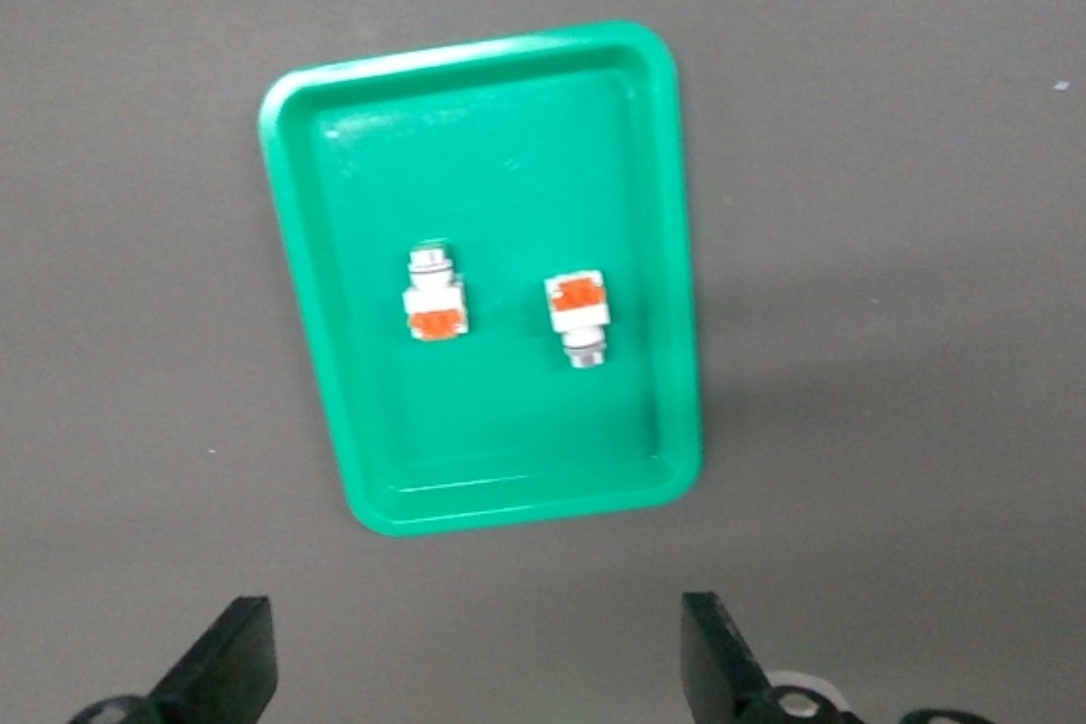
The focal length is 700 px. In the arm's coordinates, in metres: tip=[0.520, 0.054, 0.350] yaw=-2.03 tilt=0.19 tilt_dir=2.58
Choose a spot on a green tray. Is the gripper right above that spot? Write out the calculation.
Green tray: pixel (524, 152)
Spot straight below the gripper: (519, 326)
Offset right in the picture ≈ 0.007 m
Offset up in the picture ≈ 0.121 m
Picture right, in the arm's axes = (cos(yaw), sin(yaw)) = (cos(-2.03), sin(-2.03)) = (-0.443, -0.896)
Picture up, in the arm's axes = (-sin(yaw), cos(yaw)) = (0.896, -0.443)
Move = offset right × picture right + offset up × picture up = 0.007 × (-0.443, -0.896) + 0.121 × (0.896, -0.443) = (0.105, -0.060) m
Goal = tip + move = (0.520, 0.054) + (0.105, -0.060) = (0.625, -0.006) m
Distance to move = √(0.105² + (-0.060)²) = 0.121 m
Lined up (within 0.02 m)? 0.121 ≥ 0.02, so no
